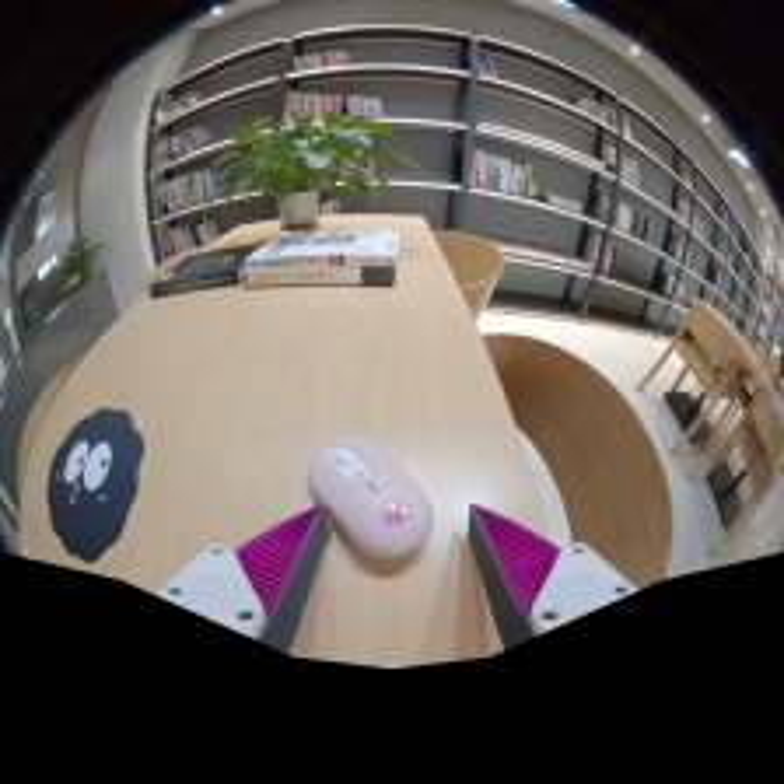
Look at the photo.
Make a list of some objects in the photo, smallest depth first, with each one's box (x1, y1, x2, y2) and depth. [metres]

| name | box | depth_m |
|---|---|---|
| pink computer mouse | [308, 438, 434, 556] | 0.174 |
| wooden table | [21, 214, 546, 665] | 0.293 |
| wooden chair | [486, 336, 672, 588] | 0.320 |
| thick white book | [238, 266, 364, 290] | 0.470 |
| thick white book | [245, 228, 399, 270] | 0.488 |
| black book | [150, 245, 259, 298] | 0.504 |
| wooden chair | [434, 231, 504, 318] | 0.829 |

